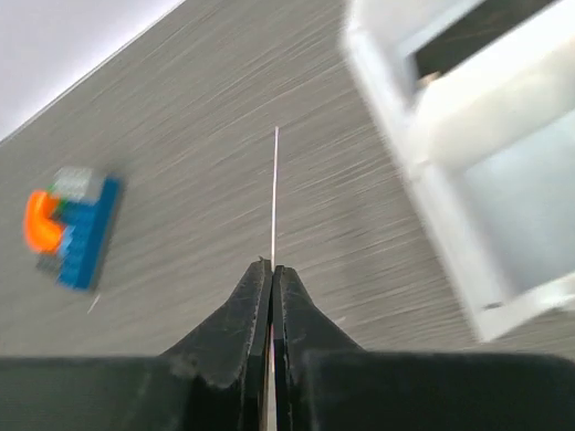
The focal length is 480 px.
Which is the closer of the two, the spot at (449, 419) or the spot at (383, 66)?
Answer:
the spot at (449, 419)
What's the range from the camera to the spot at (185, 203)? I need it in centimetres.
Answer:
~47.5 cm
Measure the straight-line distance from the spot at (335, 39) to the spot at (449, 419). I need it in centimetres.
Answer:
~42.0 cm
Which of these two is further from the camera: the spot at (525, 169), the spot at (335, 39)?
Answer:
the spot at (335, 39)
